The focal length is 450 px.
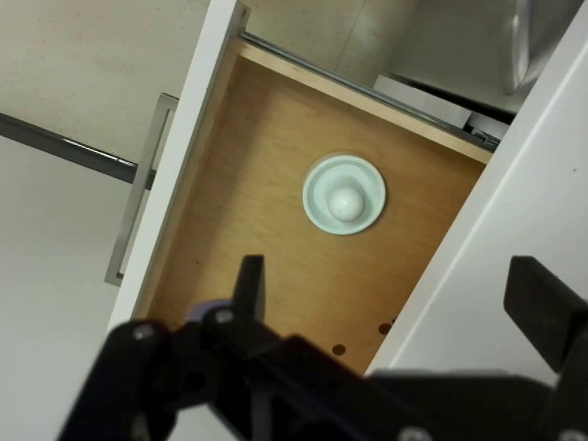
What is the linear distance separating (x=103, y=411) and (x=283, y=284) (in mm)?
520

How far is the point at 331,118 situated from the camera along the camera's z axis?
519 mm

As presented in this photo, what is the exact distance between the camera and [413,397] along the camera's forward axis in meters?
0.089

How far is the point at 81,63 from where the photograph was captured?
4.452 feet

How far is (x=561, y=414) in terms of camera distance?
74mm

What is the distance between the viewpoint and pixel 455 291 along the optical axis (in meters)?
0.440

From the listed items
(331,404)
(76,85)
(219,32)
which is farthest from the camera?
(76,85)

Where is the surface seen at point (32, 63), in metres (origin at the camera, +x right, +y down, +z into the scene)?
(-0.782, -0.470, 1.358)

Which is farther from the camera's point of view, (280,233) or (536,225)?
(280,233)

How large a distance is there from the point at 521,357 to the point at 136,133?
1293mm

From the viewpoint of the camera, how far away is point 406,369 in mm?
472

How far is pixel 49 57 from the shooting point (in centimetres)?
135.2

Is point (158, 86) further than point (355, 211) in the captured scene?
Yes

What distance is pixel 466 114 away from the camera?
57.5 cm

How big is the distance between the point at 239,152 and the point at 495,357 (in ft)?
1.180

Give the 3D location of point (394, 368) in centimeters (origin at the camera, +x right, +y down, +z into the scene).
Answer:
(10.6, 15.7, 47.5)

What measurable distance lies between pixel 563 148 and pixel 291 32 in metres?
1.081

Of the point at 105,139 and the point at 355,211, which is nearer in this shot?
the point at 355,211

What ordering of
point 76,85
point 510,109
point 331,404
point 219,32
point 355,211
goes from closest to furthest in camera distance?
point 331,404 < point 219,32 < point 510,109 < point 355,211 < point 76,85

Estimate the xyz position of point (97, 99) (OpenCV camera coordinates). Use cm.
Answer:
(-60.6, -37.3, 139.6)

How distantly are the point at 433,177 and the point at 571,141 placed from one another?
0.179 meters

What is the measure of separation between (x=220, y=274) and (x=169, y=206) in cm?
18.5

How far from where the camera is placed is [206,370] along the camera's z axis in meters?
0.115
